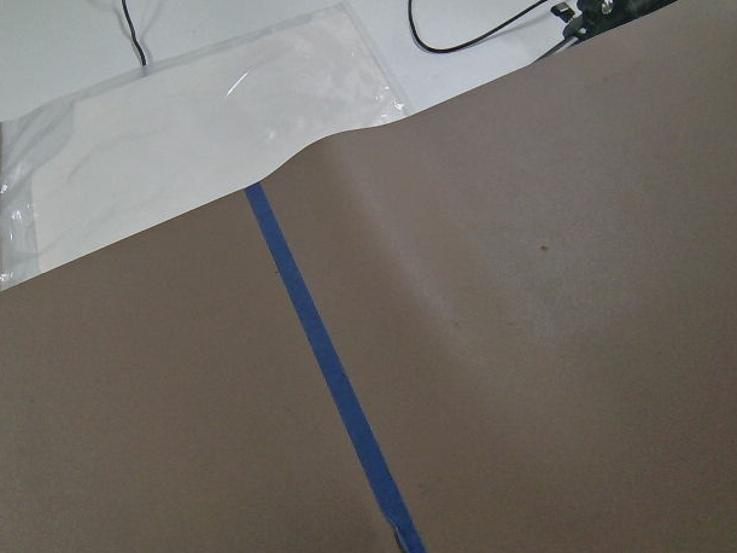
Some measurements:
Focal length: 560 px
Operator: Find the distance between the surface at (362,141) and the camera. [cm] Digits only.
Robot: 33.1
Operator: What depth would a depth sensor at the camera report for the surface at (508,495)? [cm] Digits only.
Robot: 22.9
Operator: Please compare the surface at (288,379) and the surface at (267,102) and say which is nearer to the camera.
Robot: surface at (288,379)
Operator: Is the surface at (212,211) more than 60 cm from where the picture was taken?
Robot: no
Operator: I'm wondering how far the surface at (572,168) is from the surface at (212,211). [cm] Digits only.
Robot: 20.2
